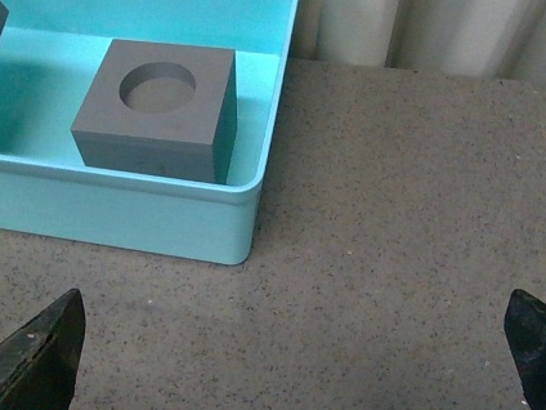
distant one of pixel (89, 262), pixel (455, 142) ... pixel (455, 142)
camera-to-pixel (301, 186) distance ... 38.6 cm
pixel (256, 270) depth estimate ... 34.5 cm
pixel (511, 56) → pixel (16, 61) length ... 45.6 cm
